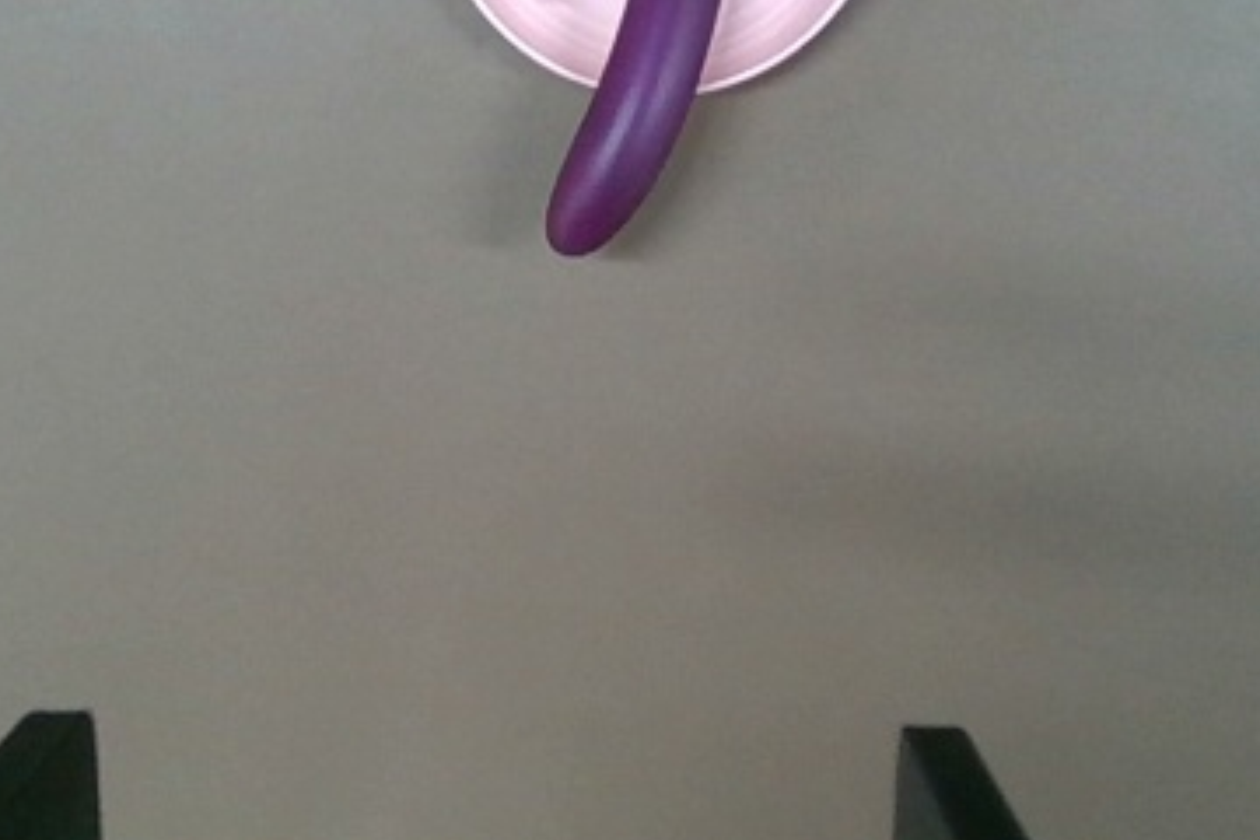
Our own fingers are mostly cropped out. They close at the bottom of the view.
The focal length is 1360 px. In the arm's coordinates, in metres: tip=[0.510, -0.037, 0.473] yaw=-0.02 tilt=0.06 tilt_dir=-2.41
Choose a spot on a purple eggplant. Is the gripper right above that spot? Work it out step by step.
Purple eggplant: pixel (663, 15)
Where the gripper would land: (607, 293)
Gap right in the image ≈ 0.027 m
Gap up in the image ≈ 0.124 m
Image right, in the arm's axes = (cos(yaw), sin(yaw)) = (cos(-0.02), sin(-0.02)) = (1.000, -0.020)
Image up, in the arm's axes = (-sin(yaw), cos(yaw)) = (0.020, 1.000)
Move = gap right * image right + gap up * image up = 0.027 * (1.000, -0.020) + 0.124 * (0.020, 1.000) = (0.029, 0.123) m
Goal = tip + move = (0.510, -0.037) + (0.029, 0.123) = (0.539, 0.086) m
Distance to move = sqrt(0.029^2 + 0.123^2) = 0.126 m
Lined up (within 0.02 m)? 0.126 >= 0.02, so no
